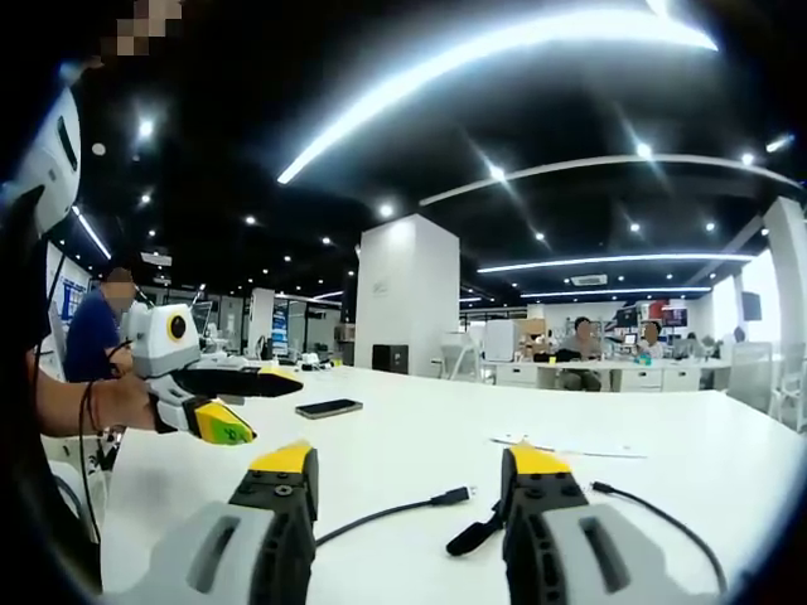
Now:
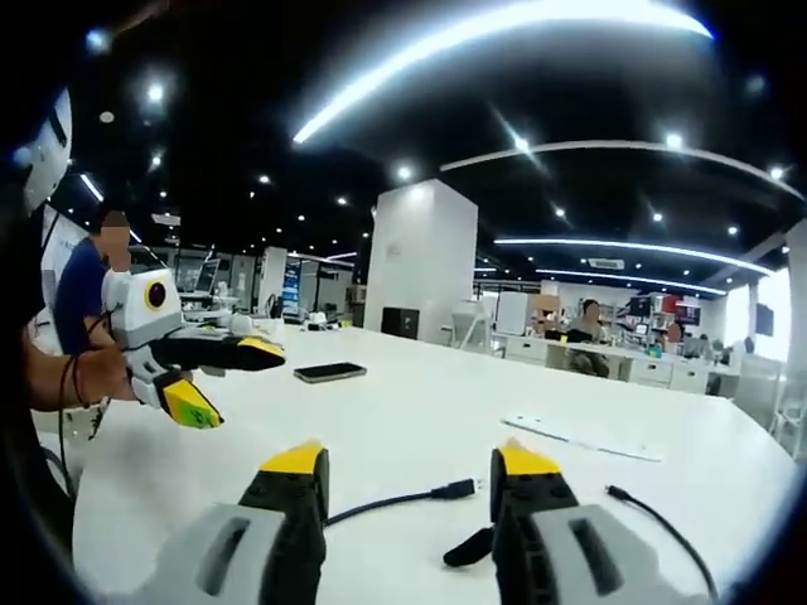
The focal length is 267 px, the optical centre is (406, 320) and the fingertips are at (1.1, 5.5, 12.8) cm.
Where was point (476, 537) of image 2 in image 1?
[471, 528]
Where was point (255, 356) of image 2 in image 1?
[274, 383]
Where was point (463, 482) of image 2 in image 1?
[458, 490]
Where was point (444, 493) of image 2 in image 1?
[442, 500]
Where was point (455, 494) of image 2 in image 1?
[452, 500]
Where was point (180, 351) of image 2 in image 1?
[200, 380]
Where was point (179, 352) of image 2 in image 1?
[199, 382]
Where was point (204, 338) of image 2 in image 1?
[222, 368]
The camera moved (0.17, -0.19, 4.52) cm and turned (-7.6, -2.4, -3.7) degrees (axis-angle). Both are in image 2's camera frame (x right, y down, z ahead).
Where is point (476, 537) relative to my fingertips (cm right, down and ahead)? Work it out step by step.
Same point in image 1: (471, 528)
Lens distortion: noticeable, but triangulation still works here
With the camera's turn undone = (471, 528) rotated by (7.6, 2.4, 3.7) degrees = (465, 481)
Disparity in y = 481 - 537 = -56 px
Pixels from centre = 481 - 320 = 161 px
Depth = (focal length * move down - pixels from centre * move ahead) / disparity = (267 * (-0.19) - 161 * 4.52) / (-56) = (-50.73 - 727.72) / (-56) = -778.45 / (-56) = 13.9 cm
Right of the camera: about 5.0 cm
Down from the camera: about 15.6 cm
From the fingertips = (right, down, depth) - fingertips = (5.0, 15.6, 13.9) - (1.1, 5.5, 12.8) = (3.9, 10.1, 1.1) cm
Between the fingers? no
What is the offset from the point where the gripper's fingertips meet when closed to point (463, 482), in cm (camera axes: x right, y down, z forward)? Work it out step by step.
Same point in image 1: (458, 490)
Lens distortion: too large to triangulate
Depth: about 22.1 cm
Right of the camera: about 5.6 cm
Down from the camera: about 15.8 cm
From the fingertips = (right, down, depth) - fingertips = (5.6, 15.8, 22.1) - (1.1, 5.5, 12.8) = (4.5, 10.3, 9.3) cm
Between the fingers? no
